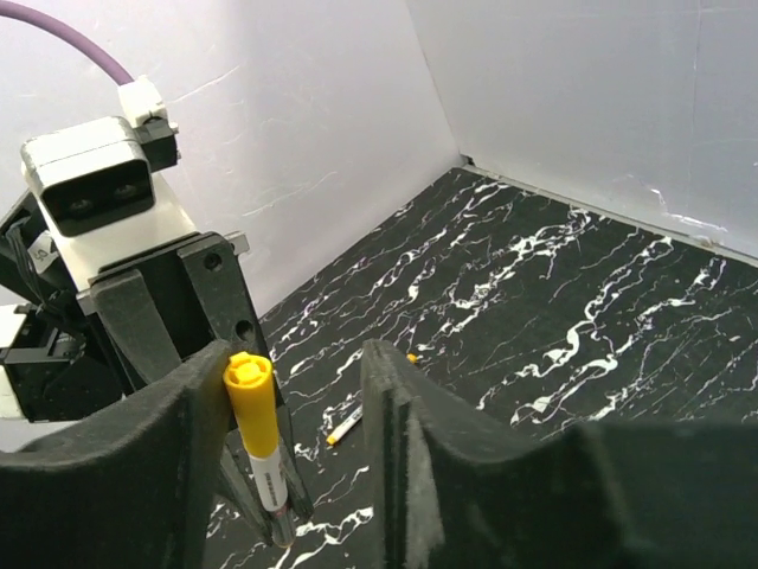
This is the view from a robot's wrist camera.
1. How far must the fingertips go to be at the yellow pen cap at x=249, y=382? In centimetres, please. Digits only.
2.4
